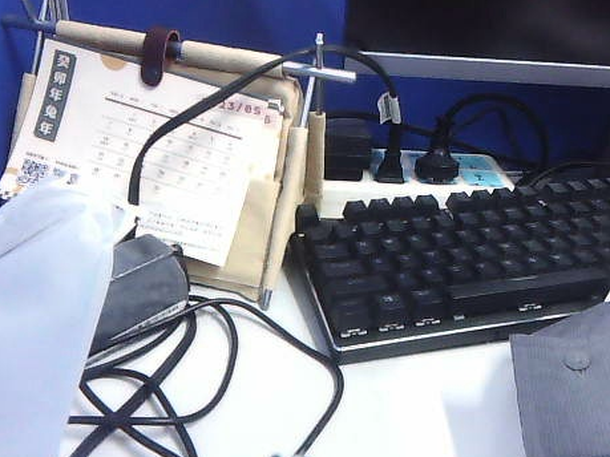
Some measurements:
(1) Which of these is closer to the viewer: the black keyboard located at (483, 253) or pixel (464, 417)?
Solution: pixel (464, 417)
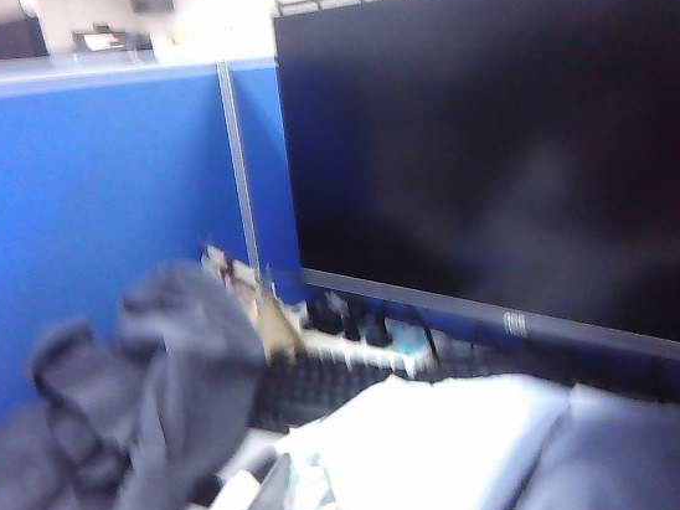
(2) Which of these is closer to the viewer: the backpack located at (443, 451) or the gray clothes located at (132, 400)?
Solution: backpack
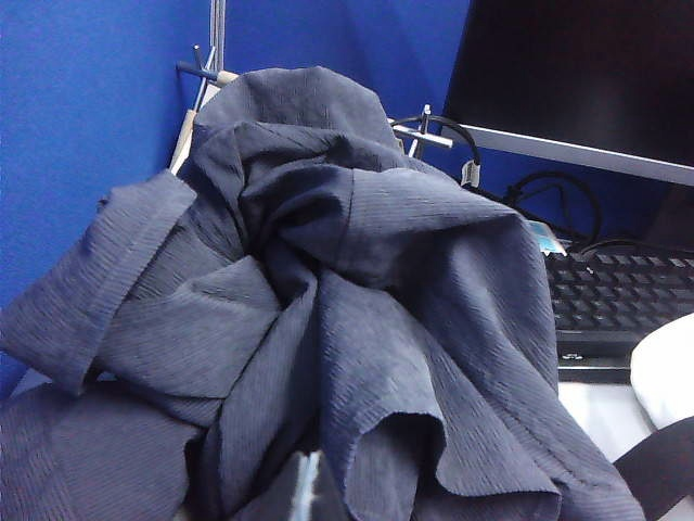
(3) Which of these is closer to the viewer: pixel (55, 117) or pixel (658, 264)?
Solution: pixel (55, 117)
